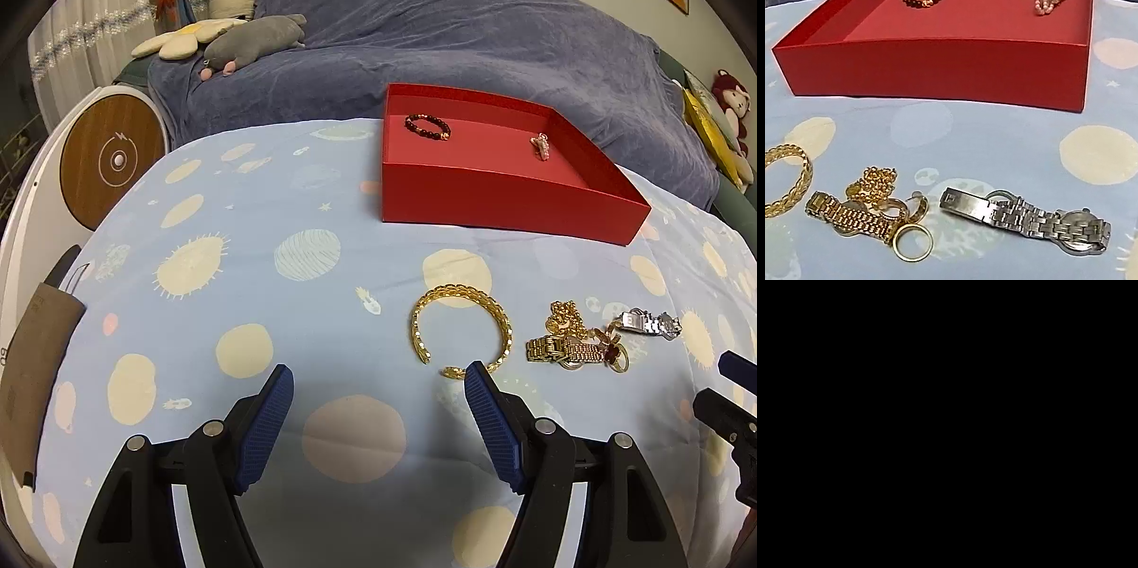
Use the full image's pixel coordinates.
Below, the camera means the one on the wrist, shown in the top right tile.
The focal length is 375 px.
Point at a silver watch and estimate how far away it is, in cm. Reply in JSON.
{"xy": [1030, 217], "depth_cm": 18.6}
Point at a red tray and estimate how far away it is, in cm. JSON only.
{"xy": [938, 77], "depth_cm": 23.8}
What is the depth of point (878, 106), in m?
0.259
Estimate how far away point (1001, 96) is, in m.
0.240
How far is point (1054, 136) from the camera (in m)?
0.224
